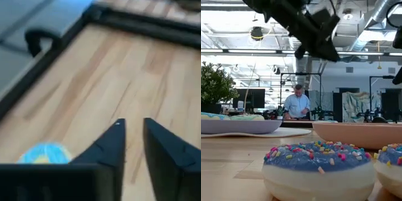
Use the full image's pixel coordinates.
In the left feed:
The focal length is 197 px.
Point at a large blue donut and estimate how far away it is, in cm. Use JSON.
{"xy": [47, 153], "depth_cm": 26.9}
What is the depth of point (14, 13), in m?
2.19
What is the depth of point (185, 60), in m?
0.42
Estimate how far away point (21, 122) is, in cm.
33.4
